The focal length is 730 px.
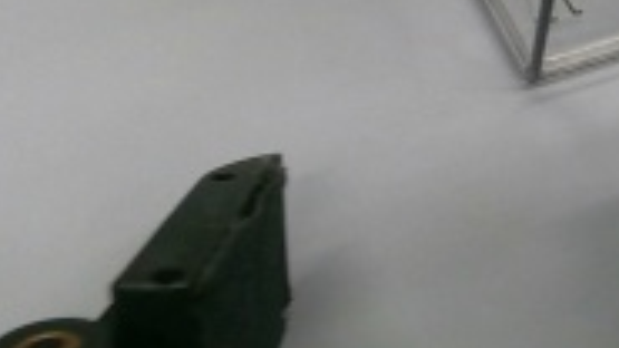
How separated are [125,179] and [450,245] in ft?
0.179

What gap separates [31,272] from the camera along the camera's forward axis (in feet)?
0.389

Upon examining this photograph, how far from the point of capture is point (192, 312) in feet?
0.220

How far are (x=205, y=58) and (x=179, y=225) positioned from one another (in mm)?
63

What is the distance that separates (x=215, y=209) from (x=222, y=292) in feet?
0.041

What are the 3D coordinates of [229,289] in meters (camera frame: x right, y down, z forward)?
(-0.008, 0.011, 0.074)

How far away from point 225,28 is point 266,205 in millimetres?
61

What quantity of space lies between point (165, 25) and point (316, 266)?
5.8cm

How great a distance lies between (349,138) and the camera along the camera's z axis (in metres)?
0.123

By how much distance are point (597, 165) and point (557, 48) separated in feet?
0.082

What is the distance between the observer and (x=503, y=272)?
4.23 inches

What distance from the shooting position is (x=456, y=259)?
0.110 m

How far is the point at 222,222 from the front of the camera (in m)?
0.079

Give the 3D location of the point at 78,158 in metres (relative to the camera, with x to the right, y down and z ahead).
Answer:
(-0.038, -0.003, 0.128)

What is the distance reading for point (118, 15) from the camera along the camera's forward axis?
0.144m

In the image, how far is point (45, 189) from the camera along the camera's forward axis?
126 millimetres

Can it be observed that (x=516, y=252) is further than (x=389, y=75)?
No

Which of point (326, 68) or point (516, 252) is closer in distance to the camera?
point (516, 252)

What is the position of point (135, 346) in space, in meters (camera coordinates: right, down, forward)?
(-0.015, 0.016, 0.069)

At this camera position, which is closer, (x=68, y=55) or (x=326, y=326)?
(x=326, y=326)

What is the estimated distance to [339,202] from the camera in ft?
0.385
